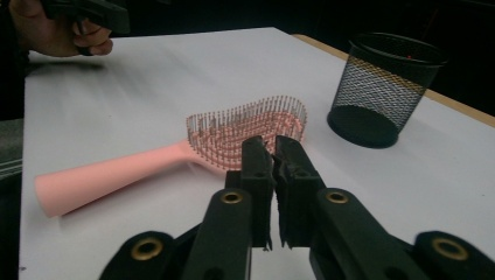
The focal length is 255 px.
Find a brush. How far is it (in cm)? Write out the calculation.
Position in the image: (177, 155)
Edge pixels: (35, 187), (306, 120)
Span in the image = √((306 - 35)² + (187 - 120)²) = 279 px
Actual span ≈ 22.5 cm
Distance from the camera = focal length · actual span / span in the image = 255 · 22.5 / 279 = 20.6 cm
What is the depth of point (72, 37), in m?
0.311
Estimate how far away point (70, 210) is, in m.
0.172
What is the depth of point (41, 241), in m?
0.160
